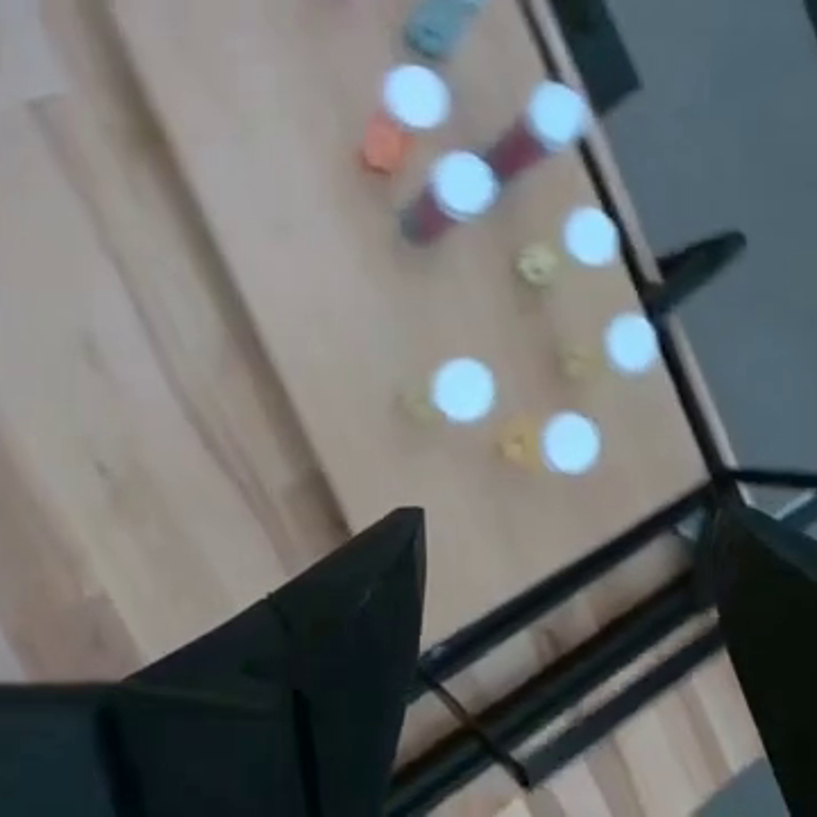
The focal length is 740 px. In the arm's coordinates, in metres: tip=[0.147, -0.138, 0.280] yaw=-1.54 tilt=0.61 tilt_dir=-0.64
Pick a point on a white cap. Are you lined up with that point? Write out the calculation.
White cap: pixel (570, 432)
Where the gripper would land if lowered vertically: (294, 502)
Offset right in the picture ≈ 0.101 m
Offset up in the picture ≈ 0.032 m
Picture right, in the arm's axes = (cos(yaw), sin(yaw)) = (cos(-1.54), sin(-1.54)) = (0.031, -1.000)
Picture up, in the arm's axes = (-sin(yaw), cos(yaw)) = (1.000, 0.031)
Move = offset right × picture right + offset up × picture up = 0.101 × (0.031, -1.000) + 0.032 × (1.000, 0.031) = (0.035, -0.100) m
New position = tip + move = (0.147, -0.138) + (0.035, -0.100) = (0.182, -0.238) m
Distance to move = √(0.035² + (-0.100)²) = 0.106 m
Lined up (within 0.02 m)? 0.106 ≥ 0.02, so no
